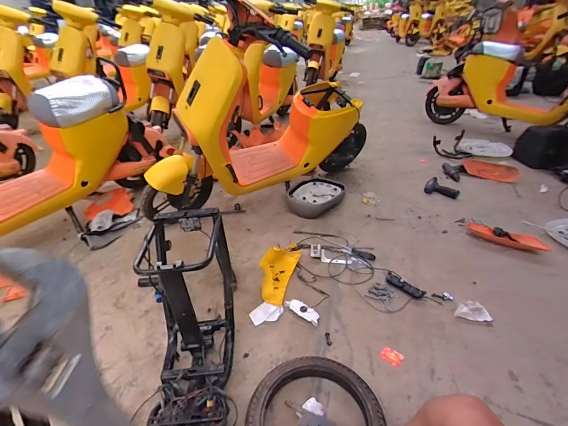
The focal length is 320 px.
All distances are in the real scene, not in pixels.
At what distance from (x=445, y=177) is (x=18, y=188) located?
2542 mm

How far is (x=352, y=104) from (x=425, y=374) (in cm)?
127.3

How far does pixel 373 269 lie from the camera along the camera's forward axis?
4.720 ft

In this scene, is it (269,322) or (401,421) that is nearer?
(401,421)

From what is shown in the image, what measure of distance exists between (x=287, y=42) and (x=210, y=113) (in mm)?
393

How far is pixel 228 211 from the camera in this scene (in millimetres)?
1848

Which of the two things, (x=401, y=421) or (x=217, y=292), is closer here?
(x=401, y=421)

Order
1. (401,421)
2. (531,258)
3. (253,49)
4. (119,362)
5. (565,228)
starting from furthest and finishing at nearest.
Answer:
(253,49) → (565,228) → (531,258) → (119,362) → (401,421)

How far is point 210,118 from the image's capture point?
1.256m

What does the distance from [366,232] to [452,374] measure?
2.583 feet

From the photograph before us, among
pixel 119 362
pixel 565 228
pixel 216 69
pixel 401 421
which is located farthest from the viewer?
pixel 565 228

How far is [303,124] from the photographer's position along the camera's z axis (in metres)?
1.671

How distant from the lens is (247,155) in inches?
68.03

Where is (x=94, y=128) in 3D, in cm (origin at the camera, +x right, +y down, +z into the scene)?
(-92.6, -41.2, 155.4)

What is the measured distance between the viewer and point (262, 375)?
1.013 meters

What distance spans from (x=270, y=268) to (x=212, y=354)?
36.4cm

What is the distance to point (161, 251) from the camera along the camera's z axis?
104.4cm

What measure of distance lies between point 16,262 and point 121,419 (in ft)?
0.450

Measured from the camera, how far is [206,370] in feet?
3.087

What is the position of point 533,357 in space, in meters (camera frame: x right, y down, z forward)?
(0.834, 0.482, 1.067)

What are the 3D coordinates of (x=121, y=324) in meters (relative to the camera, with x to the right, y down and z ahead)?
(-0.593, 0.408, 1.166)

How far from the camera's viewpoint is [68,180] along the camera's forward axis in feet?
5.177

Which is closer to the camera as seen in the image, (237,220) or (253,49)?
(237,220)
